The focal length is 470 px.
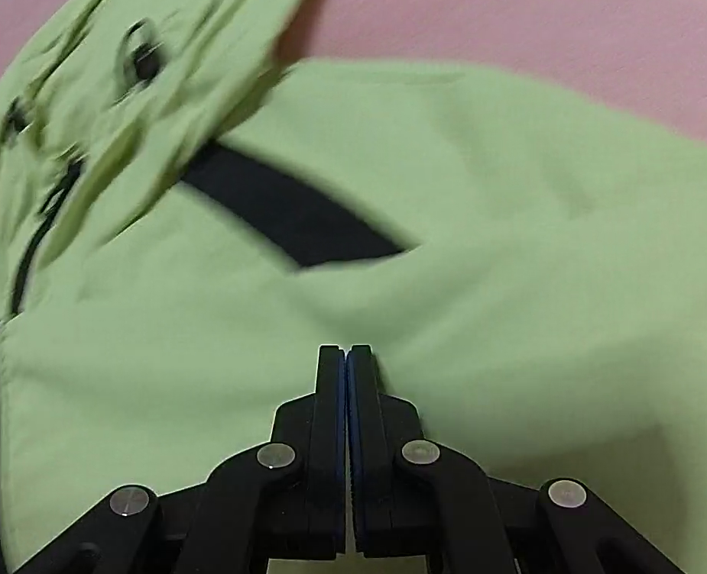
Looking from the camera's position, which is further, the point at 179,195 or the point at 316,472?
the point at 179,195

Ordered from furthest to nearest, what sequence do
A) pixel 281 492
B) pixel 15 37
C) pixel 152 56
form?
pixel 15 37, pixel 152 56, pixel 281 492

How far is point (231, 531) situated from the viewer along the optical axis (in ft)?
0.200

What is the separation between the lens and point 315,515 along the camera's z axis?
71 millimetres

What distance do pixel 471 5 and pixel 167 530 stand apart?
0.244 metres

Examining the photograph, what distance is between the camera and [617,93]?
163 mm

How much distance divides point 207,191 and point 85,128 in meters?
0.121

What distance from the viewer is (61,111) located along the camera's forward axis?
24.5 centimetres

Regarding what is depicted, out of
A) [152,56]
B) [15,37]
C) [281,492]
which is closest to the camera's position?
[281,492]

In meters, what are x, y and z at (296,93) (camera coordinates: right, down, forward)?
(-0.024, -0.083, 0.188)

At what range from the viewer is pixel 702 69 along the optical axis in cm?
15.4

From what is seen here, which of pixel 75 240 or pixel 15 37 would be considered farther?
pixel 15 37

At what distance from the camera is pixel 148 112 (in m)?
0.199

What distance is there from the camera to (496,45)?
0.617 ft

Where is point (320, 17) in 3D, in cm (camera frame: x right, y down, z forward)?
(-1.7, -14.7, 22.6)

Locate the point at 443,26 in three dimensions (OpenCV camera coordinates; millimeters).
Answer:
(46, -126, 200)

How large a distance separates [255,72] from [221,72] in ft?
0.058

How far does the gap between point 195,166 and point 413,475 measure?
0.163 m

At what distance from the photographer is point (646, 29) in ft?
0.553

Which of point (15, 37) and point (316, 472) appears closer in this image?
point (316, 472)

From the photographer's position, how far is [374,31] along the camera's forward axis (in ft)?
0.690

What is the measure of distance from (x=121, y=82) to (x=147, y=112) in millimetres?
52
